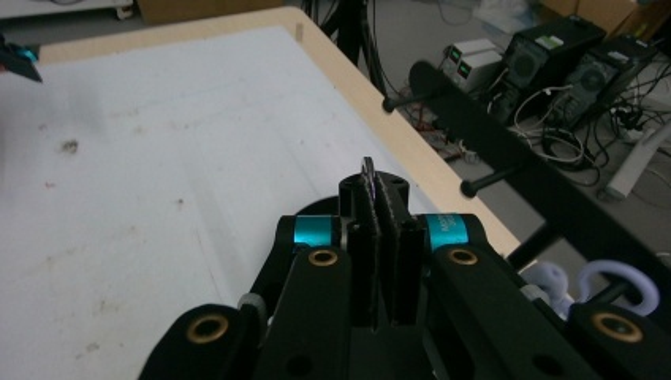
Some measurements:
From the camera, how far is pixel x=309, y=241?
It's roughly 8.4 cm from the lens.

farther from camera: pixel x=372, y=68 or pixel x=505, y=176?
I'd go with pixel x=372, y=68.

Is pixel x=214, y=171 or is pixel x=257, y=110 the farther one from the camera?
Pixel x=257, y=110, it's more distant.

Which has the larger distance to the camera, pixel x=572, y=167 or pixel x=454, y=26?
Pixel x=454, y=26 is further away.

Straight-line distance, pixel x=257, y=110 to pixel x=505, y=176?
Roughly 35.8 cm.

